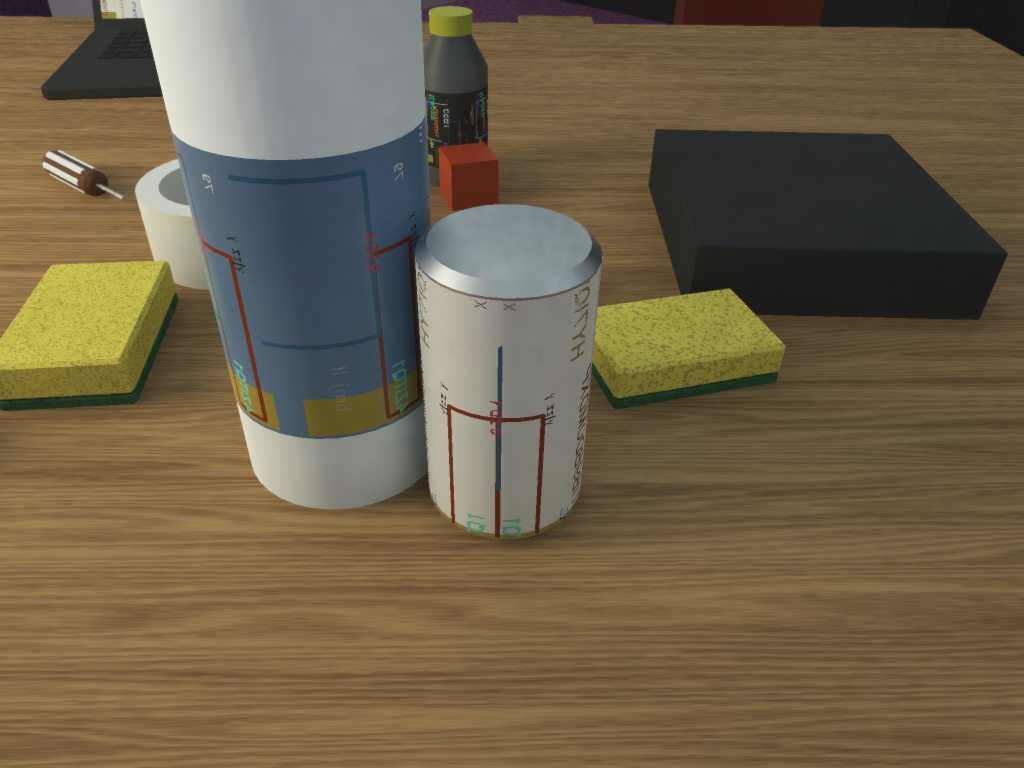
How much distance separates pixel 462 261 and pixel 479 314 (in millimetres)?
20

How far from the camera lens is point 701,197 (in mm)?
499

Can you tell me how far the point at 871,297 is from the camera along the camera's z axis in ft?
1.53

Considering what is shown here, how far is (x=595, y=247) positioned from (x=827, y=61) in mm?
767

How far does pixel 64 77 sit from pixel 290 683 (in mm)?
721

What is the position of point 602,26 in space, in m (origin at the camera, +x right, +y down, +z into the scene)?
(0.113, -0.447, 1.009)

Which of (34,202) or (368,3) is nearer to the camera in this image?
(368,3)

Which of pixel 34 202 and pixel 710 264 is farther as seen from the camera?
pixel 34 202

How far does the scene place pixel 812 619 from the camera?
30.5 centimetres

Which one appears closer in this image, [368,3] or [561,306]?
[368,3]

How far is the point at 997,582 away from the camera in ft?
1.05

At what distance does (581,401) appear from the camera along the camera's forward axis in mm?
305

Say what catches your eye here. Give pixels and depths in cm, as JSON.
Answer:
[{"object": "box", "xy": [818, 226], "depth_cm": 47.0}]

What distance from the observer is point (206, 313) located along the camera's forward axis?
1.529 ft

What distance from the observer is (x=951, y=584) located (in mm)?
319

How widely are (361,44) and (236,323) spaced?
0.11 m

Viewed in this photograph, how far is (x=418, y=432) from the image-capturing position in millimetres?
346

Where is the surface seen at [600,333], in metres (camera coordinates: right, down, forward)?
(0.045, -0.026, 0.413)
